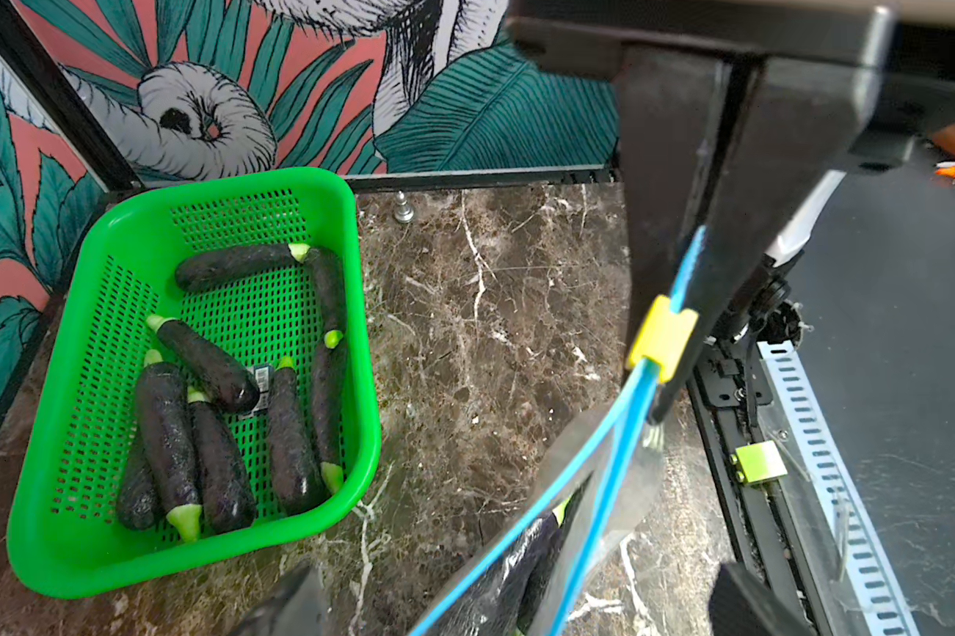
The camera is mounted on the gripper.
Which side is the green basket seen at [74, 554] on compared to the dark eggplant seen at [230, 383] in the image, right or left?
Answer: left
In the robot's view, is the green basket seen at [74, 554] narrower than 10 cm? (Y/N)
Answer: N.
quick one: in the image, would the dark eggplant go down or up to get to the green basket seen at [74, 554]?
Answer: down
